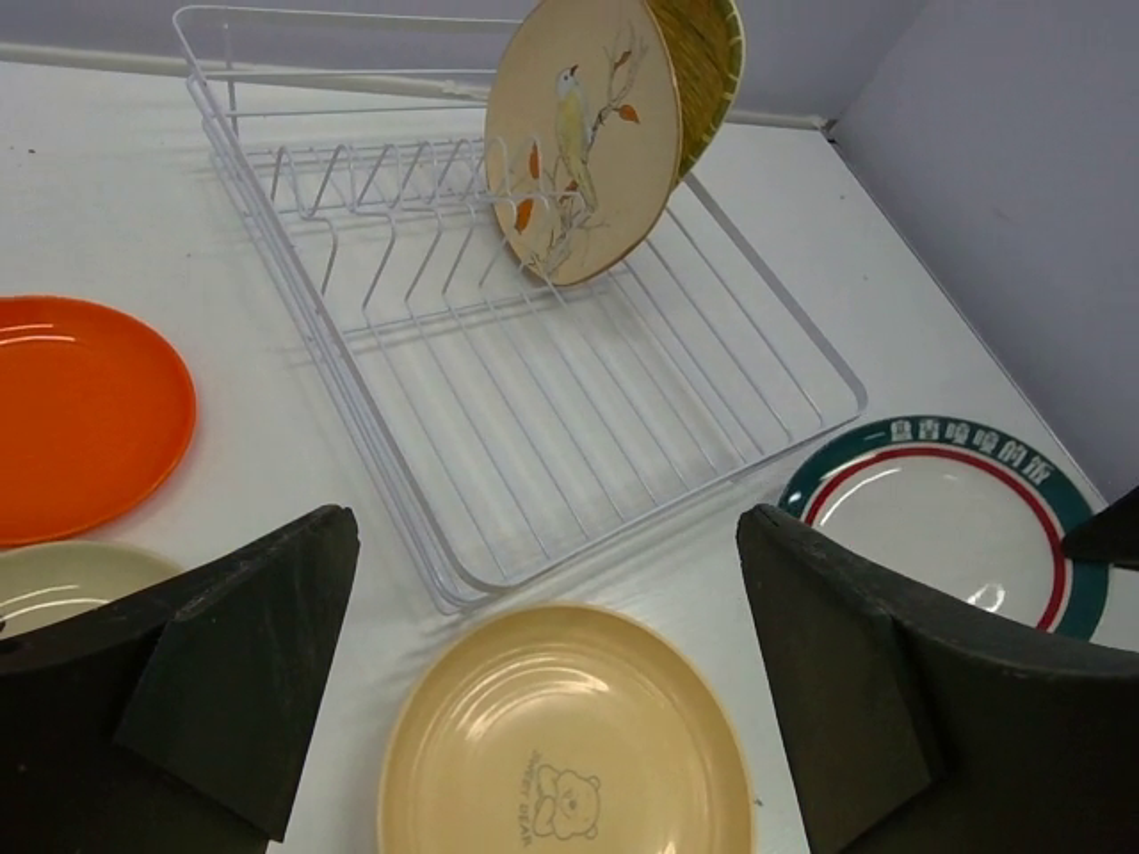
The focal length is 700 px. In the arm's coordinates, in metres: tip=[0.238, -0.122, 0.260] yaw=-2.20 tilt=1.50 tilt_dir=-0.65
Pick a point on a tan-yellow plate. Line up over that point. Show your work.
Tan-yellow plate: pixel (582, 107)
Where the gripper would land: (395, 731)
Offset right in the image ≈ 0.059 m
Offset up in the image ≈ 0.397 m
Image right, in the arm's axes = (cos(yaw), sin(yaw)) = (cos(-2.20), sin(-2.20)) = (-0.589, -0.808)
Image up, in the arm's axes = (-sin(yaw), cos(yaw)) = (0.808, -0.589)
Move = offset right × image right + offset up × image up = 0.059 × (-0.589, -0.808) + 0.397 × (0.808, -0.589) = (0.286, -0.282) m
Target = tip + move = (0.238, -0.122) + (0.286, -0.282) = (0.524, -0.404) m
Length of the move = √(0.286² + (-0.282)²) = 0.402 m
Lined up before the move (within 0.02 m)? 0.402 ≥ 0.02, so no
